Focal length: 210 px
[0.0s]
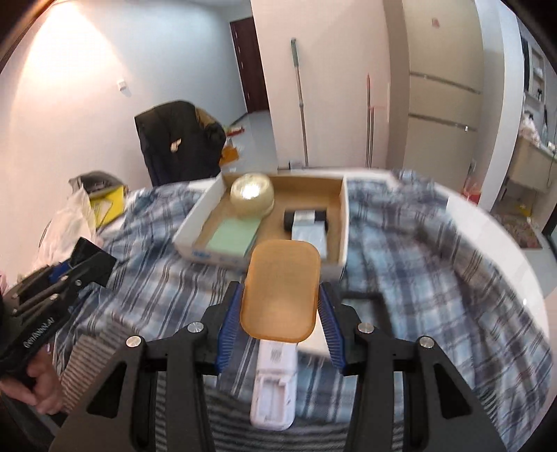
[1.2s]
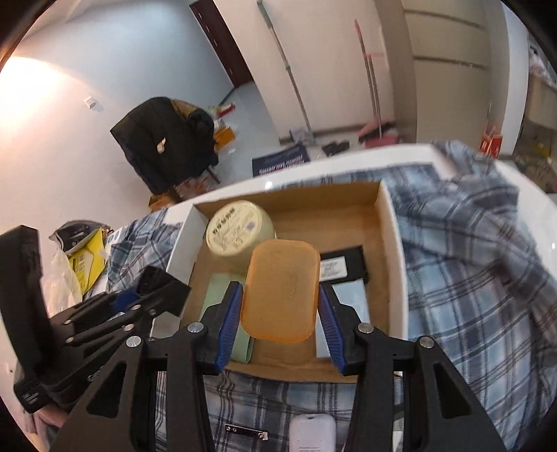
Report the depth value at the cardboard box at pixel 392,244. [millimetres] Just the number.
169
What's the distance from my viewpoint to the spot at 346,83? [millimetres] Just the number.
1120
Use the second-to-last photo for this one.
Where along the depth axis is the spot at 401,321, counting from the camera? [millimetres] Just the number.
201
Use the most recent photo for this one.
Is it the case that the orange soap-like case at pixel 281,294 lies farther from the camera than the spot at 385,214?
No.
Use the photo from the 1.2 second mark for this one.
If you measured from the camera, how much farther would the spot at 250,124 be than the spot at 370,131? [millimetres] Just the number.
930
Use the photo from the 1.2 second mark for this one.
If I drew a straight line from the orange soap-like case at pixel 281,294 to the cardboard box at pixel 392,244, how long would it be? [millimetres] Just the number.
115
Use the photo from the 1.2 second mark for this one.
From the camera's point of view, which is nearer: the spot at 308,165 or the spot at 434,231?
spot at 434,231
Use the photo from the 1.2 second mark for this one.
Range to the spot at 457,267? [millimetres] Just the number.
157
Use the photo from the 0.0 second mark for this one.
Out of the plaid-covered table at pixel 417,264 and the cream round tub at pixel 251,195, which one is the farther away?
cream round tub
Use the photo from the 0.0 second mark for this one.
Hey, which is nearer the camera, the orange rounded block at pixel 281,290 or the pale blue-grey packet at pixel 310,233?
orange rounded block
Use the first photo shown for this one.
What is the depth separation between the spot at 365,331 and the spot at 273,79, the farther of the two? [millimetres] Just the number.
1235
